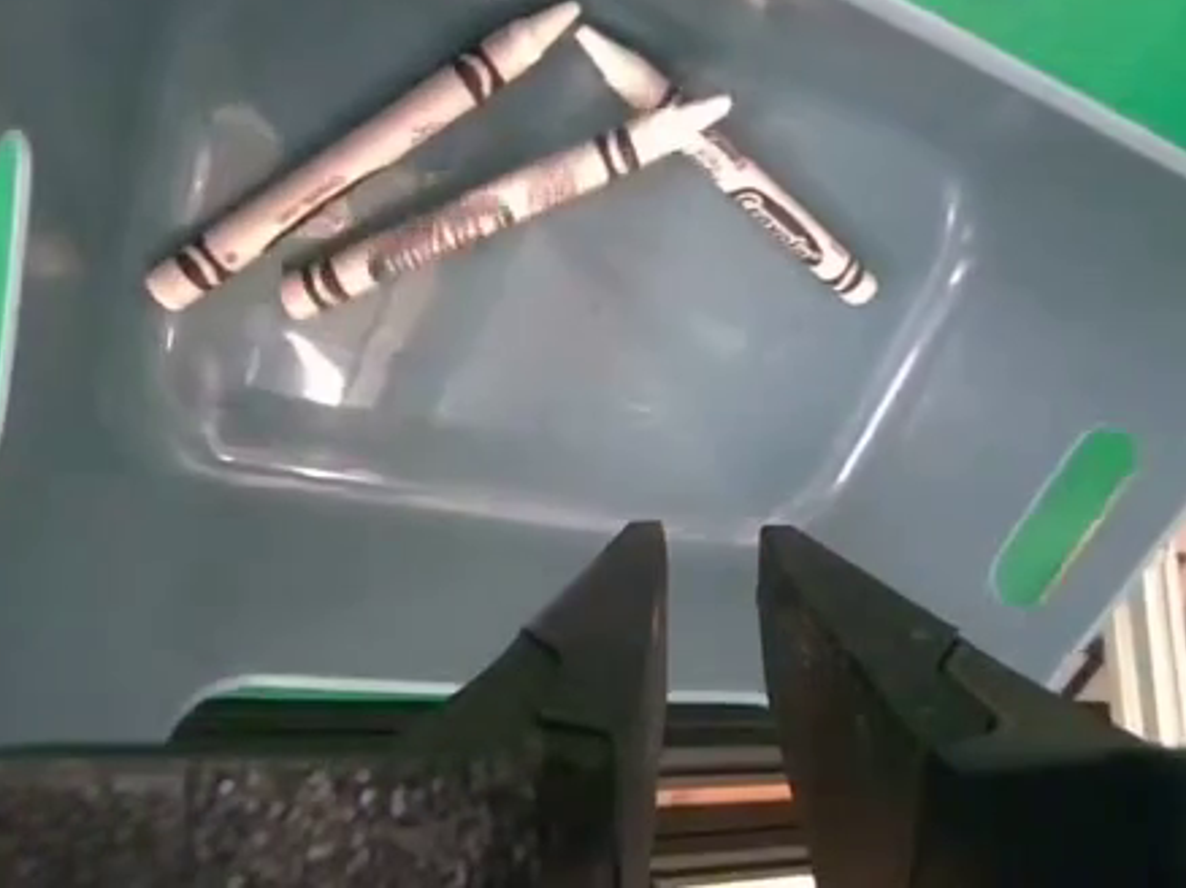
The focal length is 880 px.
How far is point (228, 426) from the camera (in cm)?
18.1
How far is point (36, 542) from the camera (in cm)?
13.5
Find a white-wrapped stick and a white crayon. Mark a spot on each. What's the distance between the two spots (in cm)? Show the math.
White-wrapped stick: at (632, 74), depth ≈ 16.4 cm
White crayon: at (486, 66), depth ≈ 15.4 cm
Gap across the image ≈ 2.6 cm
Depth gap = 16.4 − 15.4 = 1.0 cm
Total distance = √(gap across the image² + depth gap²) = √(2.6² + 1.0²) = 2.8 cm
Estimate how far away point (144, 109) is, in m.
0.145
